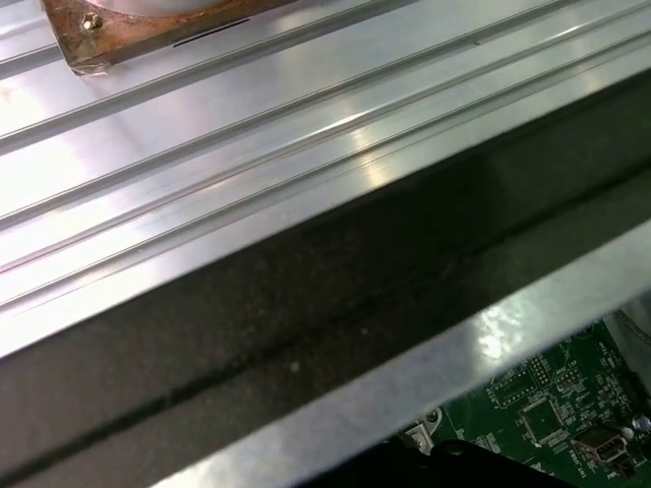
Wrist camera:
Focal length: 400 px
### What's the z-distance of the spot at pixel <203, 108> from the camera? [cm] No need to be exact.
Close to 21 centimetres.

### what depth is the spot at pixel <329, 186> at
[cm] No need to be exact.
Approximately 21 centimetres.

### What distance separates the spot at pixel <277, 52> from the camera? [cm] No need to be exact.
Estimated at 22 centimetres.

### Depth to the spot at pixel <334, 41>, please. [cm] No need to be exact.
23 centimetres.

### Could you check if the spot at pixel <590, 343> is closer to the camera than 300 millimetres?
Yes

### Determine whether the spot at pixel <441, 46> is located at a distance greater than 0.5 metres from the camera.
No

